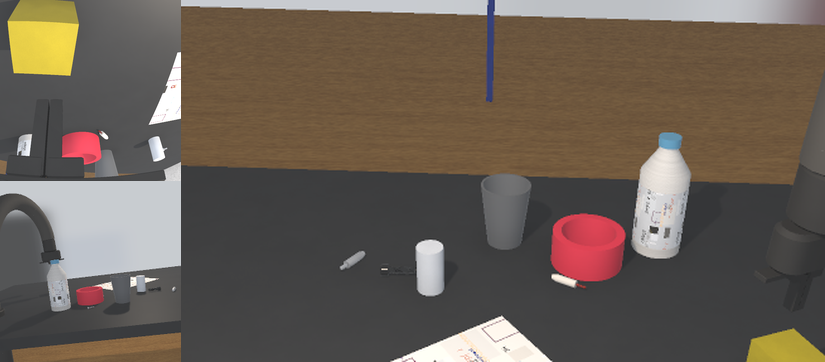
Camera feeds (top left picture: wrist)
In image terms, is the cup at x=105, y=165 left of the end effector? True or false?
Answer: false
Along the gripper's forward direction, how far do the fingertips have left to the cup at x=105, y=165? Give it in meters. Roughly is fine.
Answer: The cup at x=105, y=165 is 0.07 m ahead.
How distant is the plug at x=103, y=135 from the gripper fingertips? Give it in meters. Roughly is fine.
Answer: I'd put it at 0.29 m.
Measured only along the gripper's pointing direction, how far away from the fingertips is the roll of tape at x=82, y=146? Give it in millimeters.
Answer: The roll of tape at x=82, y=146 is 81 mm ahead.
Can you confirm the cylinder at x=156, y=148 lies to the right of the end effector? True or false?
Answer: true
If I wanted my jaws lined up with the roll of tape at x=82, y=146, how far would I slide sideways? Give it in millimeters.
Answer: Close to 45 mm to the right.
